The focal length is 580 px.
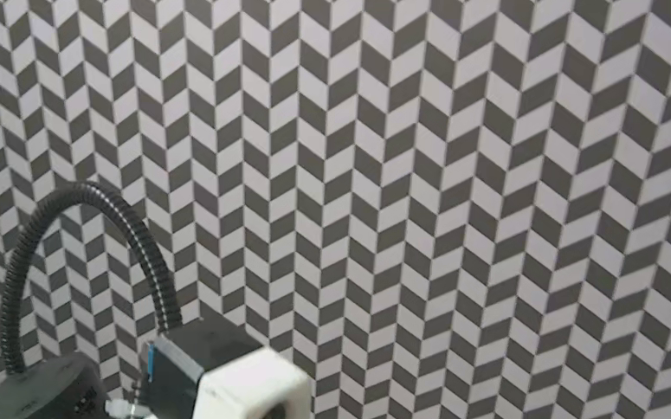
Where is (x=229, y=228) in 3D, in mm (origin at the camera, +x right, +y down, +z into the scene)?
(-106, 17, 558)

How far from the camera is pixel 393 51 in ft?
1.641

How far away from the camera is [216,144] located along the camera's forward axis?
20.88 inches

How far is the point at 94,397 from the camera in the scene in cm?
23.8

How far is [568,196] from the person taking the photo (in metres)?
0.531

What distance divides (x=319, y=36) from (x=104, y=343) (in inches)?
15.17

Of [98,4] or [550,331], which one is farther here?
[550,331]

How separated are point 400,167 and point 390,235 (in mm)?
59

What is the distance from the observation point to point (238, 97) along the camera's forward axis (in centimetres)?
51.6

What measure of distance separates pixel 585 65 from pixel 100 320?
0.502 meters

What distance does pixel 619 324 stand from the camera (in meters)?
0.564

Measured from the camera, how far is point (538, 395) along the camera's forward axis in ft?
1.943

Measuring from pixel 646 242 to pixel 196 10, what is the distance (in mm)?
405

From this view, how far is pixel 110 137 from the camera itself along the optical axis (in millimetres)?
532

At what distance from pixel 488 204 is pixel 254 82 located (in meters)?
0.220

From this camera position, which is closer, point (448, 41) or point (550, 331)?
point (448, 41)

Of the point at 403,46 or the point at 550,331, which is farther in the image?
the point at 550,331

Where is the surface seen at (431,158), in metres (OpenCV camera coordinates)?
(0.074, -0.039, 0.528)

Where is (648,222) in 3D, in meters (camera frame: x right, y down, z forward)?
(0.235, 0.011, 0.534)

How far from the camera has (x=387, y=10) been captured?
1.608ft

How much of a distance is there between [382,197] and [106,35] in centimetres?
28.3
